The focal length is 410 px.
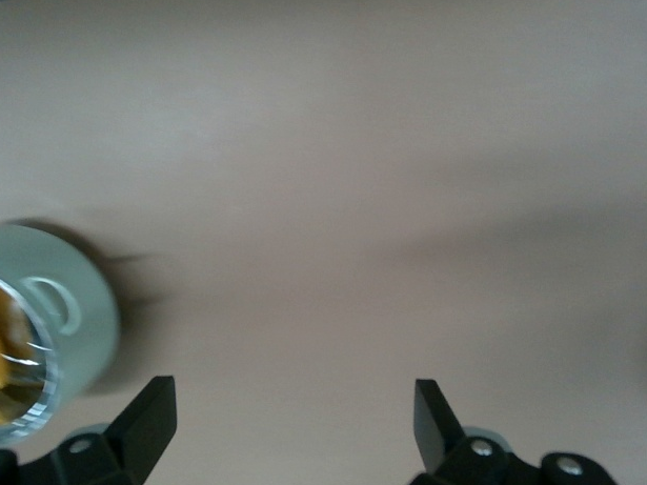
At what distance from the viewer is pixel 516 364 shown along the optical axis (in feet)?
1.784

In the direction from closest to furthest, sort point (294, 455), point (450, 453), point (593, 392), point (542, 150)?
point (450, 453) → point (542, 150) → point (593, 392) → point (294, 455)

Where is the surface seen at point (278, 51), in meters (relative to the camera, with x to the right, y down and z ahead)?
(-0.052, -0.218, 0.461)

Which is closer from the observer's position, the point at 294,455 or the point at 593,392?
the point at 593,392

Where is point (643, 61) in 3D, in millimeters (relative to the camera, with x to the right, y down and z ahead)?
(347, -197, 436)

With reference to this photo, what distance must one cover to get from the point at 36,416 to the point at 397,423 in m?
0.461

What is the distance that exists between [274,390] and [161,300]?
0.203 metres

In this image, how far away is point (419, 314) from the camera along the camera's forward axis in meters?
0.534

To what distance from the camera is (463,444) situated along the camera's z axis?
0.108 meters

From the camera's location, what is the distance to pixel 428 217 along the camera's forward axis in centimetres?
49.8

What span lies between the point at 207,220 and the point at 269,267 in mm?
100

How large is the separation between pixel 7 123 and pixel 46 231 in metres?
0.142

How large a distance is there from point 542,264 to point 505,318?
0.272 feet

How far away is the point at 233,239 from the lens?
52.6cm

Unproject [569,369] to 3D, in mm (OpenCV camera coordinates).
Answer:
(330, 171, 540)

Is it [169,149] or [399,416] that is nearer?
[169,149]

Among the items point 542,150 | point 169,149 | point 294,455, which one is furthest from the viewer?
point 294,455

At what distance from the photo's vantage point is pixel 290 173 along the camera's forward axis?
49.7 centimetres

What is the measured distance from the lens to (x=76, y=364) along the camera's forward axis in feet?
1.557

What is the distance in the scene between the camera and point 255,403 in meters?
0.592

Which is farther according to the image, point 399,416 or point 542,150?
point 399,416

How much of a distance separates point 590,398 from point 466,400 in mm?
166

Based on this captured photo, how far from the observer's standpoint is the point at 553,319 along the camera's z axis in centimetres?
52.3
